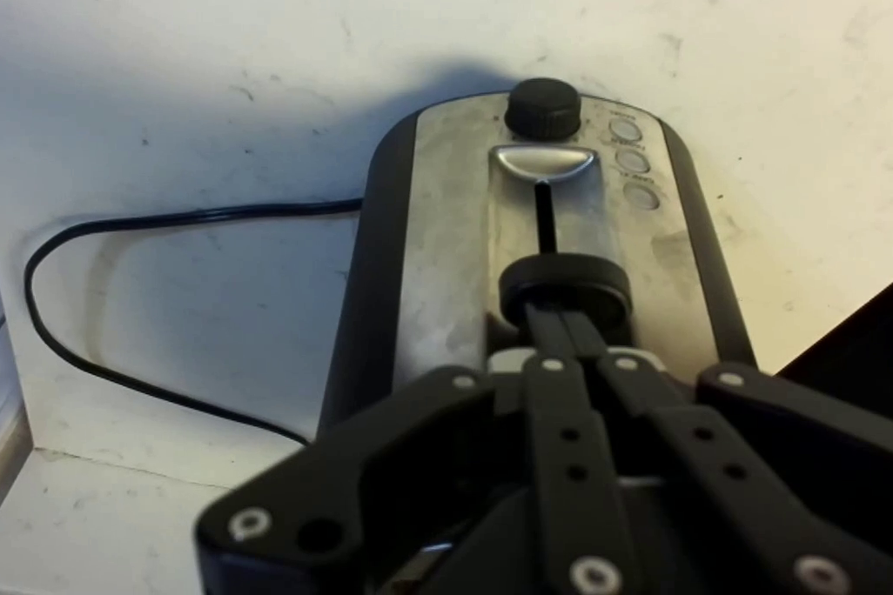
distant one of the round black knob, the black lever: The round black knob.
the round black knob physical width: 0.027m.
distance the black lever located at [565, 274] to the round black knob located at [545, 108]: 0.089m.
